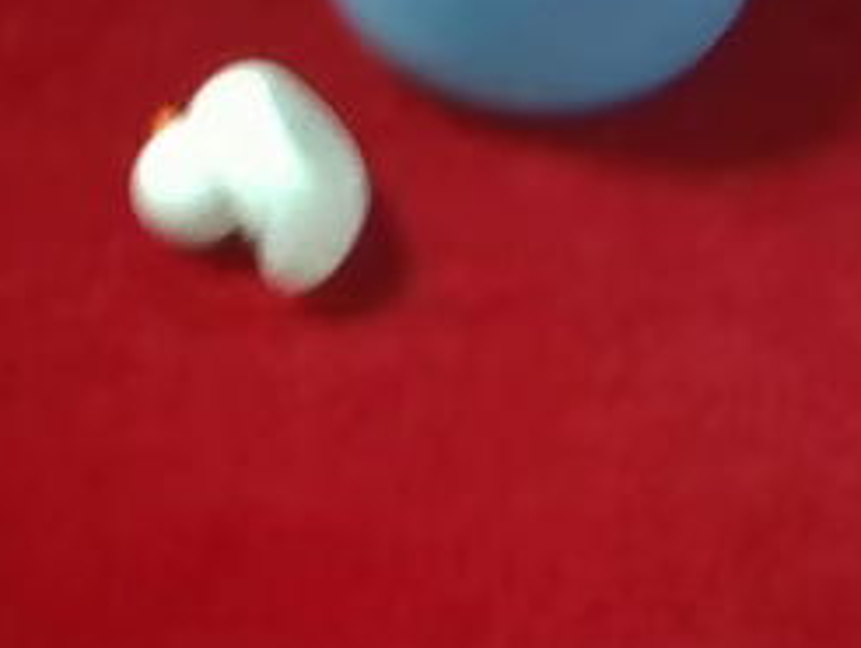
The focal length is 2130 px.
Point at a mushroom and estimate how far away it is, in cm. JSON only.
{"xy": [257, 162], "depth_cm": 45.7}
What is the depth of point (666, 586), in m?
0.44
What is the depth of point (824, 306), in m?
0.48
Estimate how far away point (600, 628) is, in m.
0.43
